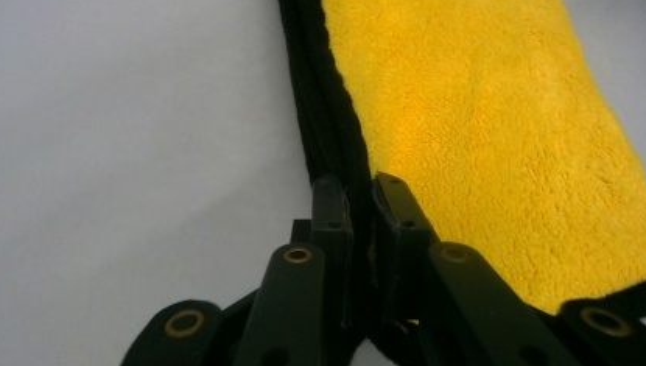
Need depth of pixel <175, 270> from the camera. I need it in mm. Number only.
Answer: 114
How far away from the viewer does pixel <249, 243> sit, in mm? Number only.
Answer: 121
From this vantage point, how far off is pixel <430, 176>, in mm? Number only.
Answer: 116
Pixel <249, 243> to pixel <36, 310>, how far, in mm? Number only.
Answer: 67
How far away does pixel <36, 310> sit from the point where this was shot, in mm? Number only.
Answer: 104
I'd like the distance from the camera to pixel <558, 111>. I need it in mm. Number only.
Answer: 143
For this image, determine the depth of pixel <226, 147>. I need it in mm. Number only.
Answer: 132
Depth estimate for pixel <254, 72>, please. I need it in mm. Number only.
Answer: 146
